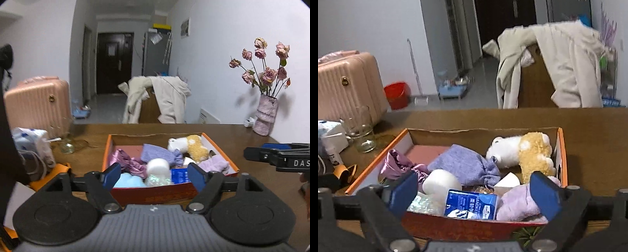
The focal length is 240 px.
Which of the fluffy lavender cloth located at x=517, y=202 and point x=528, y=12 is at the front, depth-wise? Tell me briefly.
The fluffy lavender cloth located at x=517, y=202, it seems.
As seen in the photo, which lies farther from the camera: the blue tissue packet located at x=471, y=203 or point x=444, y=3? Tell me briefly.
Looks like point x=444, y=3.
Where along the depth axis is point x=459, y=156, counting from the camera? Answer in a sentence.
The depth is 434 mm.
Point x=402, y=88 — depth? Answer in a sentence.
The camera is 2956 mm from point x=402, y=88.
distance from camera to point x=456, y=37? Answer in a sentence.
That's 3716 mm.
